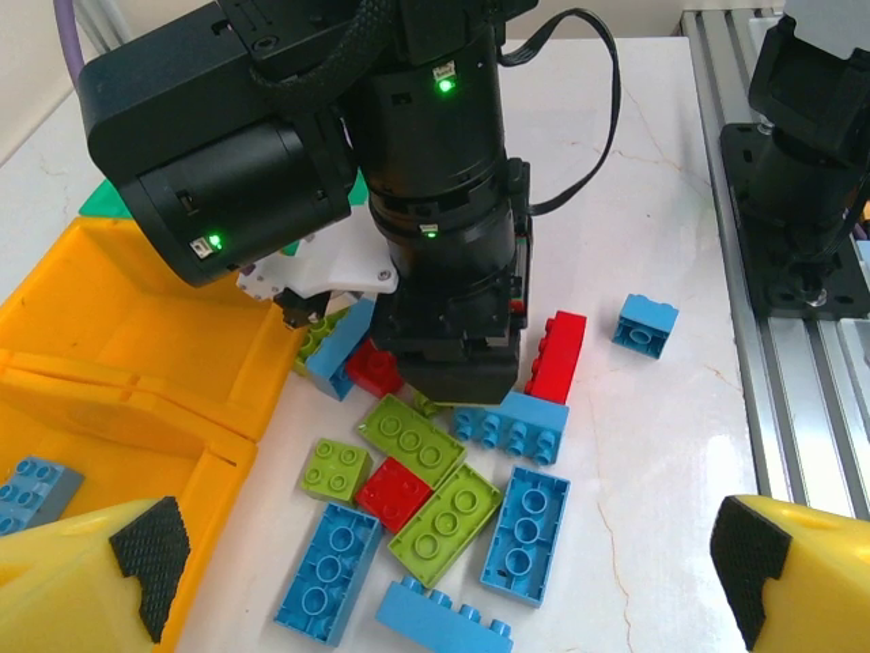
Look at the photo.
Q1. To tow the long blue studded plastic brick near column 536, row 497 farther from the red lego near column 394, row 493, which way should the robot drag it, left or right?
A1. right

Q2. If this image were shown on a transparent display and viewed from its back, is the red lego near column 394, row 493 to the left or right of the long blue studded plastic brick near column 536, row 497?
A2. right

